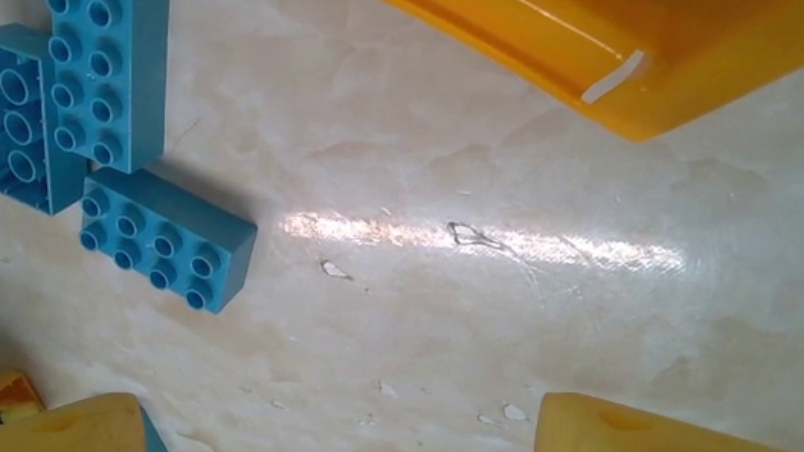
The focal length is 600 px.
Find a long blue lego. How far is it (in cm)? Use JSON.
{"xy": [164, 234], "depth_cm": 21.0}
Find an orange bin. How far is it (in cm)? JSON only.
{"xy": [649, 14], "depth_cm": 11.2}
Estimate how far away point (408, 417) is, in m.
0.234
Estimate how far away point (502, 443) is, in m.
0.222
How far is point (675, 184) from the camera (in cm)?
16.0
